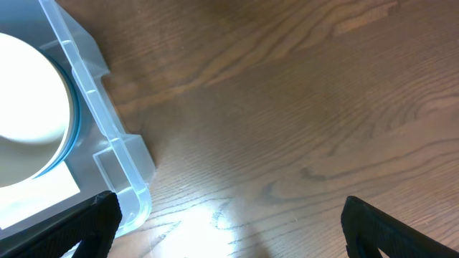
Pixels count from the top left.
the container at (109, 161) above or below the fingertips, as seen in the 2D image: above
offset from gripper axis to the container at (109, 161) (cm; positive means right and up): -17.7, -11.7
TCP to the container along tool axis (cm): 21.9
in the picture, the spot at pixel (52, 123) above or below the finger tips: above
